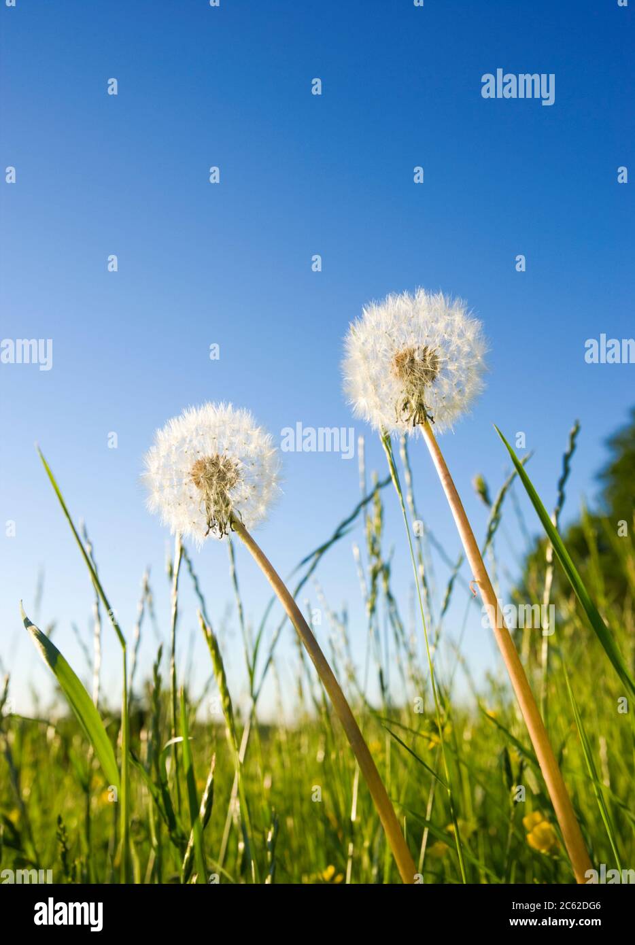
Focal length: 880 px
Query: how far away is the green leaf at column 77, row 701 from the camera in this shot
Result: 10.6 inches
Query: Quick one: depth of the curved dandelion stem at column 516, row 671?
Result: 11.1 inches
Query: depth of the surface at column 467, row 352
Result: 14.7 inches
